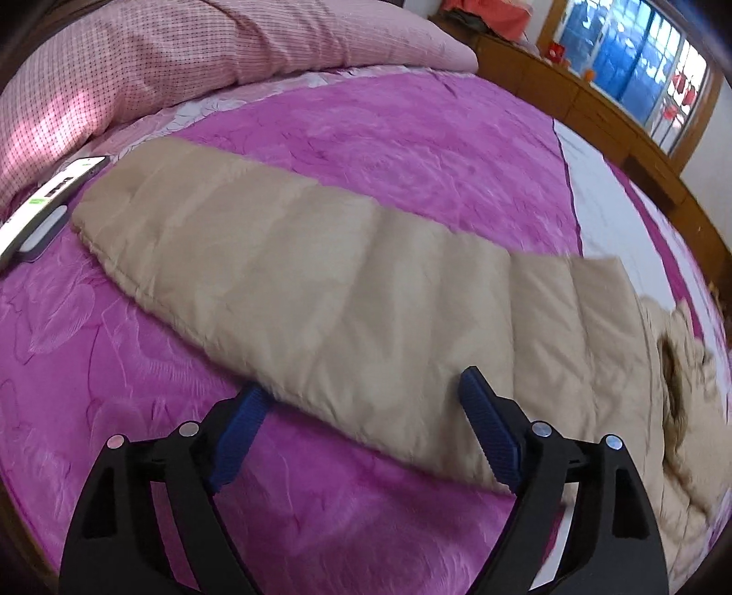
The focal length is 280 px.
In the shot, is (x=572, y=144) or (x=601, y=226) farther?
(x=572, y=144)

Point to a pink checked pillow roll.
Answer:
(182, 60)

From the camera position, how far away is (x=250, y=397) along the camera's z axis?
0.295 feet

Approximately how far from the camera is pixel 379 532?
83 millimetres

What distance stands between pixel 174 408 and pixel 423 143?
31.7 centimetres

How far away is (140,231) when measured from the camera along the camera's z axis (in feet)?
0.377

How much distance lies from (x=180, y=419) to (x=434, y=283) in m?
0.135

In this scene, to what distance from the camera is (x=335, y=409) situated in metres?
0.098

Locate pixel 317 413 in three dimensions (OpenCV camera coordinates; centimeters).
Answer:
(-1.7, 4.2, 9.8)

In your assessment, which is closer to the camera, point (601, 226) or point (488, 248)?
point (488, 248)

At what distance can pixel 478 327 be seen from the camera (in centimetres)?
13.2

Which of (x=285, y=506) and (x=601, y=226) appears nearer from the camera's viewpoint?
(x=285, y=506)

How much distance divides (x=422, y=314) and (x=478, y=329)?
0.030 meters

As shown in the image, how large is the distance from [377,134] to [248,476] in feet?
1.001

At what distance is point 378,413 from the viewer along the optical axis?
100 millimetres

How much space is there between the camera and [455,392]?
11.0 centimetres

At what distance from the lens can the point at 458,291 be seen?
145 millimetres

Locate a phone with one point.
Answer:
[41,206]

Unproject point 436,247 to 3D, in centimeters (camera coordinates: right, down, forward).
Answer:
(4.3, -3.1, 16.3)
